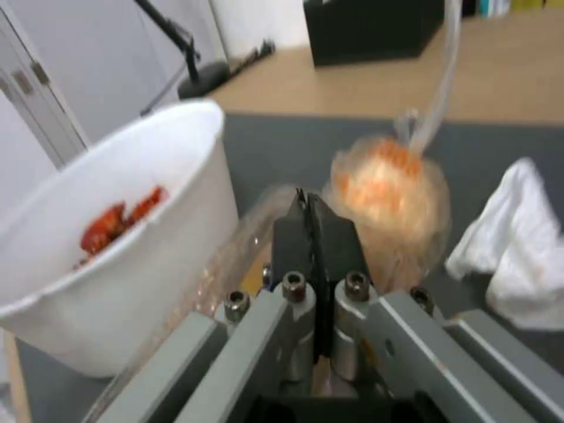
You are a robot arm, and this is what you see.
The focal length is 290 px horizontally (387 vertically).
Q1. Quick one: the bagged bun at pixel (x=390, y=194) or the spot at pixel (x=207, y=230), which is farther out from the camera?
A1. spot at pixel (x=207, y=230)

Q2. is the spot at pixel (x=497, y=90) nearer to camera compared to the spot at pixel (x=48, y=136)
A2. yep

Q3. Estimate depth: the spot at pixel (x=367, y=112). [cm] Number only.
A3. 39.2

